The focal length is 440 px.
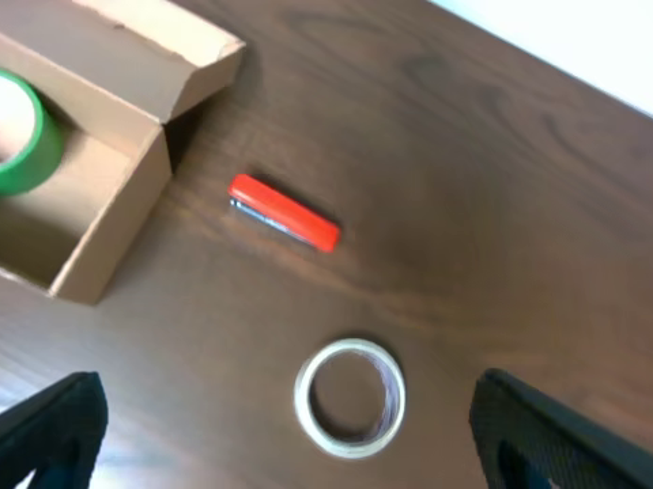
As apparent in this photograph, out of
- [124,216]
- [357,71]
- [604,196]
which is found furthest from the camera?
[604,196]

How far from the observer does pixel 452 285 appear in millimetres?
437

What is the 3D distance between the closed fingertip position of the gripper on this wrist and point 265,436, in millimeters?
300

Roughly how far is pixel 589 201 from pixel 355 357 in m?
0.313

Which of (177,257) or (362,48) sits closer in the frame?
(177,257)

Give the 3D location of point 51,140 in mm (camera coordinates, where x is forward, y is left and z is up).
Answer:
(333, 221, 84)

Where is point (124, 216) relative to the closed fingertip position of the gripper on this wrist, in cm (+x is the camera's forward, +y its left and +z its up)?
(21.2, 13.7, 5.5)

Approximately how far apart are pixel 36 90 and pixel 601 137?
572 millimetres

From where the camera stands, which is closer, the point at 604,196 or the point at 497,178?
the point at 497,178

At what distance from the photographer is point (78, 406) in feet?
0.265

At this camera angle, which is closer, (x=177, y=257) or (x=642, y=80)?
(x=177, y=257)

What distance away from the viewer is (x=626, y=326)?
47.7cm

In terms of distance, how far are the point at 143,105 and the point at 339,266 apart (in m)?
0.216

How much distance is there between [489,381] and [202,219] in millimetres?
332

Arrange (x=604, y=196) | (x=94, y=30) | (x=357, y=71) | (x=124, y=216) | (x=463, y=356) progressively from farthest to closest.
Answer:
(x=604, y=196)
(x=357, y=71)
(x=463, y=356)
(x=94, y=30)
(x=124, y=216)

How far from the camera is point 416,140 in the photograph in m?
0.460

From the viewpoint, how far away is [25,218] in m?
0.345

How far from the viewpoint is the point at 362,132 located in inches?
17.54

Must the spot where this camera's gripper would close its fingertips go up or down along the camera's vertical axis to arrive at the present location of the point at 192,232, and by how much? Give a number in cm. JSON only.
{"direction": "up", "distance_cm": 4.5}

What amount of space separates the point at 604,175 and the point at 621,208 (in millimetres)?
39

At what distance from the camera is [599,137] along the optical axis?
0.520 m

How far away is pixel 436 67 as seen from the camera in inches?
19.06

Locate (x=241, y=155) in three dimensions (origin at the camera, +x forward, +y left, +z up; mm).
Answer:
(408, 80, 84)

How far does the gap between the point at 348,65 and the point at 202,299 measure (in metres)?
0.279

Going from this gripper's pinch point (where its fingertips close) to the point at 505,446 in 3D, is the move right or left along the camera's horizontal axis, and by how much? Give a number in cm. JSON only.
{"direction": "right", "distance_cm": 4.1}

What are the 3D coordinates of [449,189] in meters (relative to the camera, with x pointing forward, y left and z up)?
(0.458, -0.123, 0.056)

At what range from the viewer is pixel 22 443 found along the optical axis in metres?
0.064
